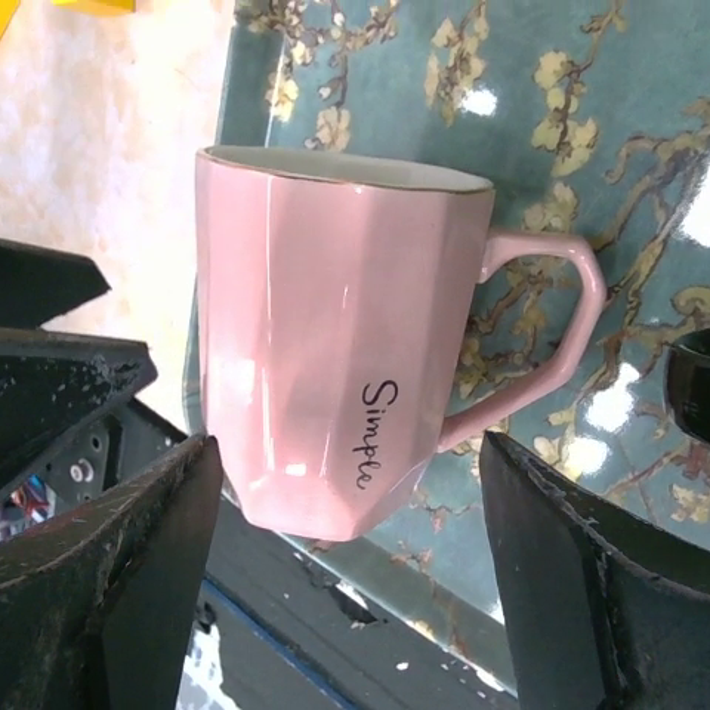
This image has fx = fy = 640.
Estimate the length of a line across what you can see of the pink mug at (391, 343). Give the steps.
True span ≈ 11.2 cm
Opposite edges: (200, 343), (586, 343)
Span in pixels = 586 − 200 = 386 px
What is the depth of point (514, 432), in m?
0.218
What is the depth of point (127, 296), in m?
0.328
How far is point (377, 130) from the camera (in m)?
0.224
